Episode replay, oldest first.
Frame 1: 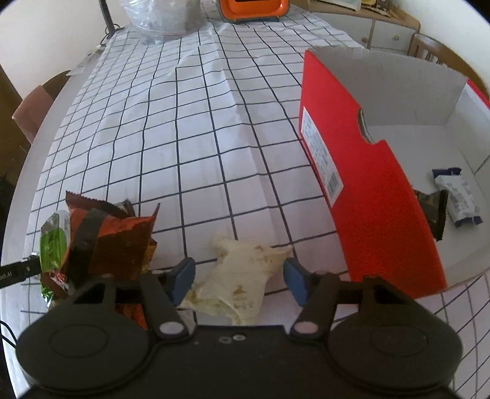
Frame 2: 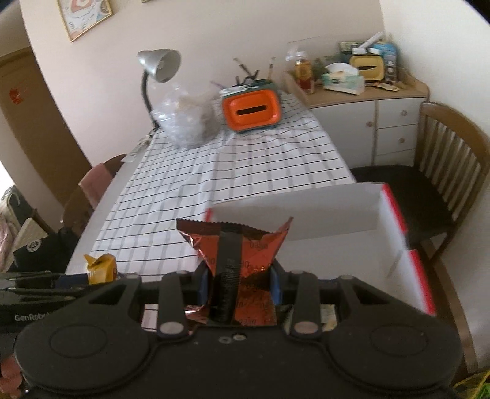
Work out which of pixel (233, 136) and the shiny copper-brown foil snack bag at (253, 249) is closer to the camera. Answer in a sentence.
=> The shiny copper-brown foil snack bag at (253, 249) is closer to the camera.
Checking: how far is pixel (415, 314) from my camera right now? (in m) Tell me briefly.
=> 0.052 metres from the camera.
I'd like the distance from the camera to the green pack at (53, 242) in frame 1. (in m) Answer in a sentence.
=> It's about 0.187 metres away.
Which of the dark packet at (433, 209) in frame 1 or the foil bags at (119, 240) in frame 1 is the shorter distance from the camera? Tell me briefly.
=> The foil bags.
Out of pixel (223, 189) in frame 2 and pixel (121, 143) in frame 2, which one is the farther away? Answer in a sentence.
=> Pixel (121, 143) in frame 2 is deeper.
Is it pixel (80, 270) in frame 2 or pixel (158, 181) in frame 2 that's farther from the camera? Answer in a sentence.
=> Pixel (158, 181) in frame 2 is farther.
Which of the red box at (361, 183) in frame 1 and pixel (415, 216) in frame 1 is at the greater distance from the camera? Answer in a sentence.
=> The red box at (361, 183) in frame 1 is deeper.
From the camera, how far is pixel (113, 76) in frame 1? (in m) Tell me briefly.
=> 0.401 metres, roughly.
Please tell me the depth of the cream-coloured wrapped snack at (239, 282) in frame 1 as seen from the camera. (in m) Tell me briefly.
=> Roughly 0.131 metres from the viewpoint.
